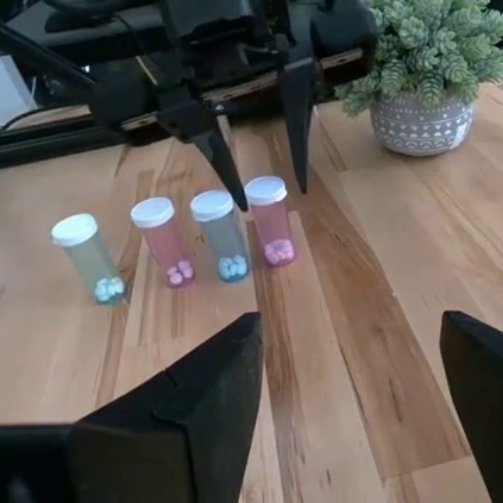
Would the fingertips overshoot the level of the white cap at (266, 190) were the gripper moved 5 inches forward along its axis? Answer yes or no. No.
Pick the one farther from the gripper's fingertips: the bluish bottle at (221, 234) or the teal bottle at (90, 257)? The teal bottle.
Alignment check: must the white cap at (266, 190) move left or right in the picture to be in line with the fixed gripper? Right.
